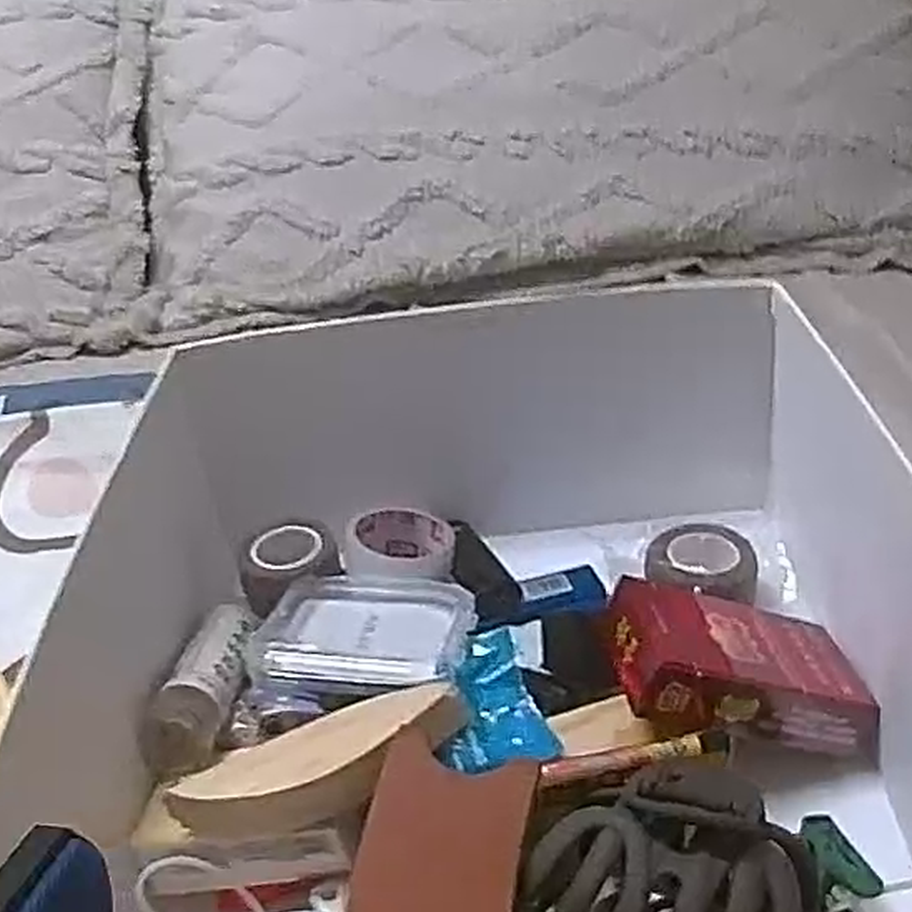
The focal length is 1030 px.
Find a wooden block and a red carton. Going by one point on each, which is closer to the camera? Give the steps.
Wooden block: at (431, 889), depth: about 26.5 cm
Red carton: at (699, 663), depth: about 32.1 cm
Comparison: 26.5 < 32.1
Answer: wooden block
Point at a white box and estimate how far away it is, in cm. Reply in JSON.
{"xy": [624, 415], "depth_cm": 44.8}
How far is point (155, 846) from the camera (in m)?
0.301
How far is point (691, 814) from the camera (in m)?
0.268
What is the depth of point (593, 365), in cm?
43.3
